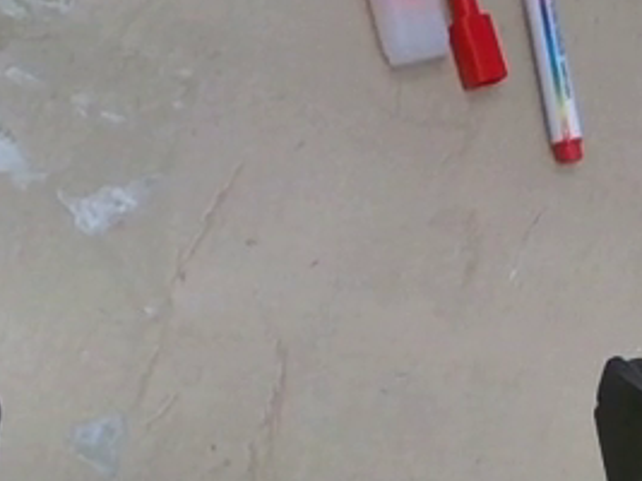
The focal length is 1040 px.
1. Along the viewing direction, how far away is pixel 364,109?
34.5 centimetres or so.
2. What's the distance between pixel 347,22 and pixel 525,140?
Estimated: 7.6 centimetres.
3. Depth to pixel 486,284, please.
Close to 35.2 centimetres.
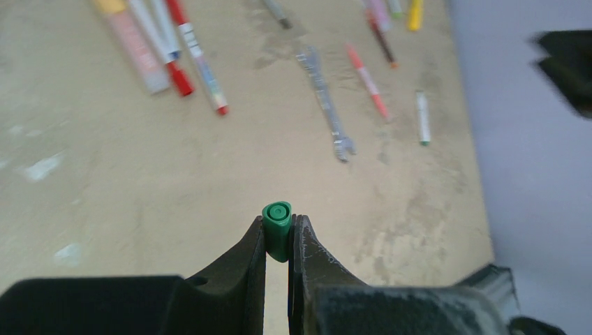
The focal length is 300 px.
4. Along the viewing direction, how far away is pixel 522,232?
68.3 centimetres or so.
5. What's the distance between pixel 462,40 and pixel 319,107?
Estimated: 58.7 centimetres.
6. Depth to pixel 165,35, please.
Close to 29.6 centimetres.
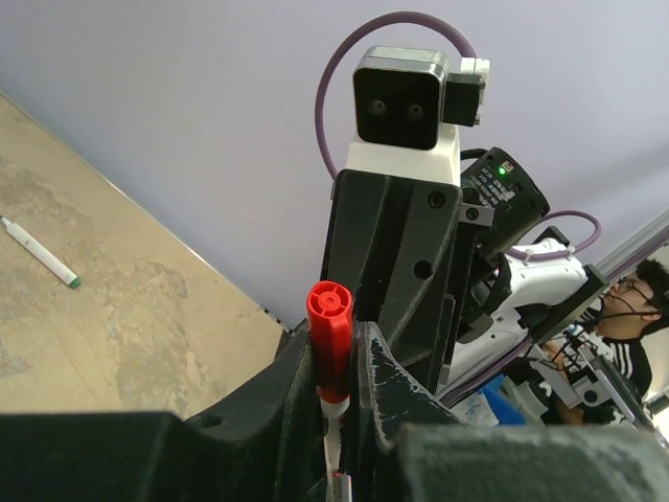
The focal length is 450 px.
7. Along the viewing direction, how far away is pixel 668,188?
70.2 centimetres or so.
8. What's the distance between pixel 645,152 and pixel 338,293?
Estimated: 77.0 centimetres.
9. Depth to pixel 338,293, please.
Close to 12.3 centimetres.
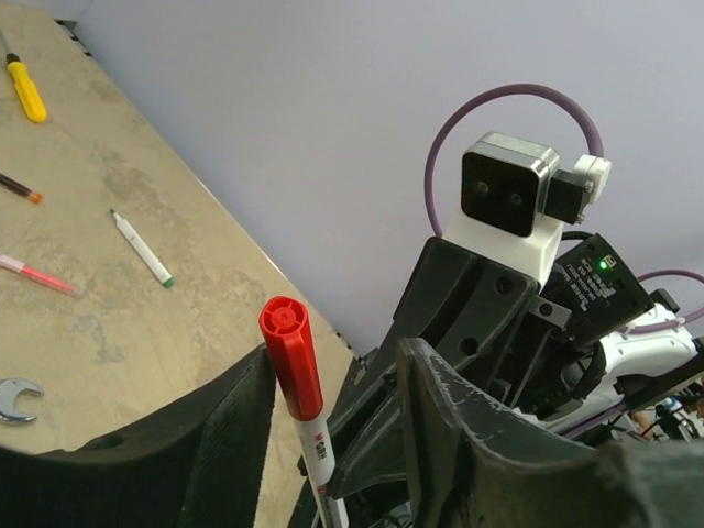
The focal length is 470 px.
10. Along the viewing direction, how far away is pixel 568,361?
31.8 centimetres or so.
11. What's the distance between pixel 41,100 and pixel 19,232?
Estimated: 20.2 centimetres.
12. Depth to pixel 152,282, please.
Close to 54.2 centimetres.
